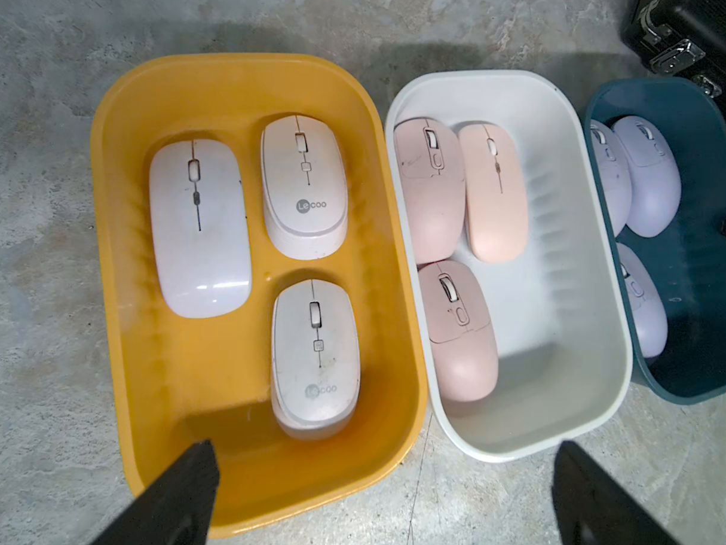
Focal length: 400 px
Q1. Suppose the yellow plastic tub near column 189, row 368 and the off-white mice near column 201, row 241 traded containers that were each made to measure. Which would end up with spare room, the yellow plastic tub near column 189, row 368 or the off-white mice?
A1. The off-white mice

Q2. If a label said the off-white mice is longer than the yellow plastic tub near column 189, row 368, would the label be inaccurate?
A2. Yes

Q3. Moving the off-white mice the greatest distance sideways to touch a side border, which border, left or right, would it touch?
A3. Right

